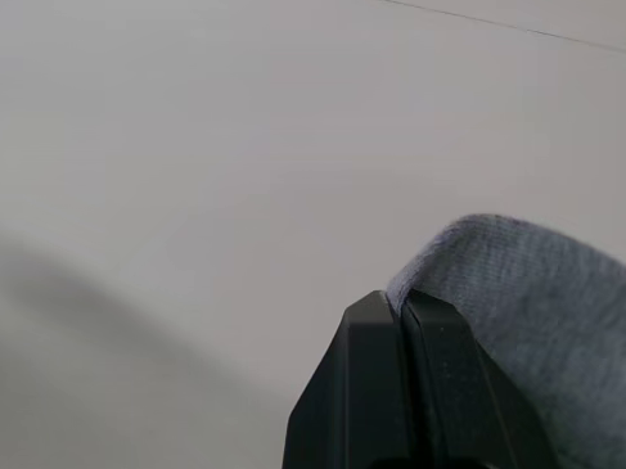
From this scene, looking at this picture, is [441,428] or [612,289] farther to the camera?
[612,289]

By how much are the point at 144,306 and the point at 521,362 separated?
12.5 cm

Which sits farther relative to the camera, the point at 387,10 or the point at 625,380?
the point at 387,10

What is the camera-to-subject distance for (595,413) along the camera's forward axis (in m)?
0.076

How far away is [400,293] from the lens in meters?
0.085

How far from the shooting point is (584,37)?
0.209 metres

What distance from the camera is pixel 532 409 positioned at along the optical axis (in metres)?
0.062

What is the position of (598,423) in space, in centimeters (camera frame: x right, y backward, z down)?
(4.5, -7.4, 3.0)

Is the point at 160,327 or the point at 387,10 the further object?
the point at 387,10

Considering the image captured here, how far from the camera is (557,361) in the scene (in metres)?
0.083

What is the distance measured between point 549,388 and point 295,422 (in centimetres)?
4.6

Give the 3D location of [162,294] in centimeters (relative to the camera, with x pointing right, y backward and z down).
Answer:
(-5.0, -17.0, 2.0)

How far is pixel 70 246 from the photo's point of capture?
0.193m

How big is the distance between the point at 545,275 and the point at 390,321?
0.037 meters

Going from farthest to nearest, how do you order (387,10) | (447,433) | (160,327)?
(387,10) > (160,327) > (447,433)

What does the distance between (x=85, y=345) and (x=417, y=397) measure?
0.134m

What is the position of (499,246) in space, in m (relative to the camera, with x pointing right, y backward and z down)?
(0.036, -0.094, 0.002)

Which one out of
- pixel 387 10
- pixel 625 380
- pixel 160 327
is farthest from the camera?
pixel 387 10

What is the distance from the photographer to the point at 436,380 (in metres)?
0.063

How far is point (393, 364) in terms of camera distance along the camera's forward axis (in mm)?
66

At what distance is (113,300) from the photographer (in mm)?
173

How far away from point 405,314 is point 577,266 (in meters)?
0.041

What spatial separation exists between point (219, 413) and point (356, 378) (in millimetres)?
86
